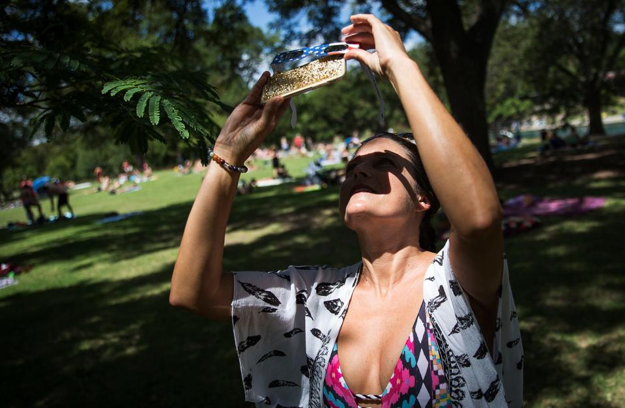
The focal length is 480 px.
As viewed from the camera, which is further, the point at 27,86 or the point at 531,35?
the point at 531,35

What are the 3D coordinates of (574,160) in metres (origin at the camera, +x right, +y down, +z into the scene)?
(8.99, -1.51, 16.52)

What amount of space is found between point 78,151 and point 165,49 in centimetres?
6491

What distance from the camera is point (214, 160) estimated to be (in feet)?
6.31

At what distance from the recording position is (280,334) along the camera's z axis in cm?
210

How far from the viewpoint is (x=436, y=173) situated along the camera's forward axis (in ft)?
4.75

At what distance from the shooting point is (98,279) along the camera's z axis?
9.70 m

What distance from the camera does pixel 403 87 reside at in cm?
154

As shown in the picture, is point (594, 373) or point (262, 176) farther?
point (262, 176)

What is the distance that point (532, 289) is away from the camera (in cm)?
600

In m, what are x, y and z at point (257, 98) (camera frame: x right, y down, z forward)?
(-0.23, -0.44, 2.01)

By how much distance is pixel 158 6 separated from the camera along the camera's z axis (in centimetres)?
902

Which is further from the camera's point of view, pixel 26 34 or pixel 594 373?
pixel 594 373

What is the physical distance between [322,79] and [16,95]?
78.2 inches

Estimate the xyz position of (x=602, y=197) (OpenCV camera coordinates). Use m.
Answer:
(6.34, -0.15, 10.52)

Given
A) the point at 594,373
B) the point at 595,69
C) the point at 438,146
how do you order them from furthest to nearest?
1. the point at 595,69
2. the point at 594,373
3. the point at 438,146

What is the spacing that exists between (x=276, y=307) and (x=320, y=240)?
809 centimetres

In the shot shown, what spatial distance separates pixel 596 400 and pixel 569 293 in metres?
2.14

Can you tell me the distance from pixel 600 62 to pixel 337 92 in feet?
129

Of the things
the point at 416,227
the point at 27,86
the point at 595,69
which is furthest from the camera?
the point at 595,69

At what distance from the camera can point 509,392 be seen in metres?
1.84

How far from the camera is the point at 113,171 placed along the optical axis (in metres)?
62.1

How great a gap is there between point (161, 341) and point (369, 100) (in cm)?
5837
